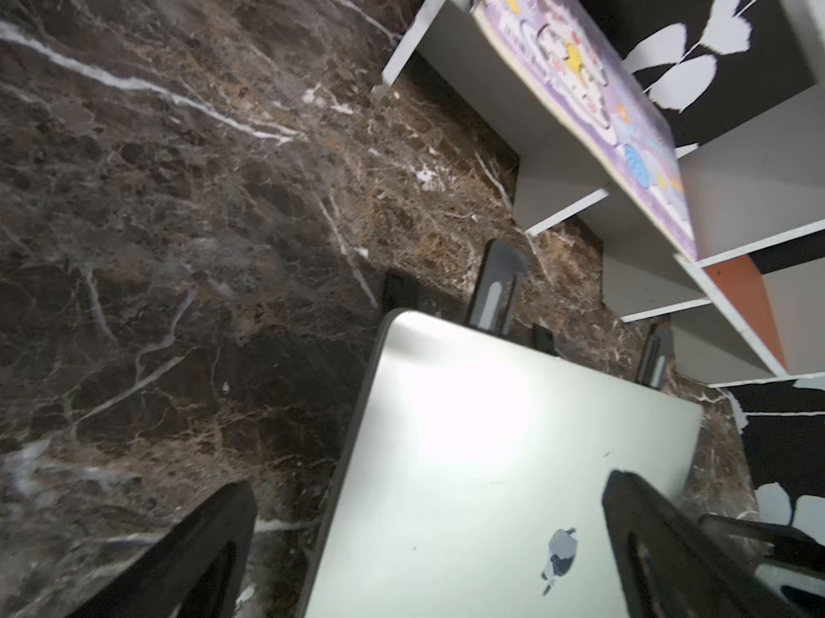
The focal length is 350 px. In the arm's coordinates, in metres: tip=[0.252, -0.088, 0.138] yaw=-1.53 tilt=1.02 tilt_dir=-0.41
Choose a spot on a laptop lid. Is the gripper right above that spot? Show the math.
Laptop lid: pixel (469, 454)
Spot straight below the gripper: (344, 486)
Gap right in the image ≈ 0.059 m
Gap up in the image ≈ 0.011 m
Image right, in the arm's axes = (cos(yaw), sin(yaw)) = (cos(-1.53), sin(-1.53)) = (0.041, -0.999)
Image up, in the arm's axes = (-sin(yaw), cos(yaw)) = (0.999, 0.041)
Move = gap right · image right + gap up · image up = 0.059 · (0.041, -0.999) + 0.011 · (0.999, 0.041) = (0.013, -0.058) m
Goal = tip + move = (0.252, -0.088) + (0.013, -0.058) = (0.265, -0.146) m
Length of the move = √(0.013² + (-0.058)²) = 0.059 m
Lined up (within 0.02 m)? 0.059 ≥ 0.02, so no
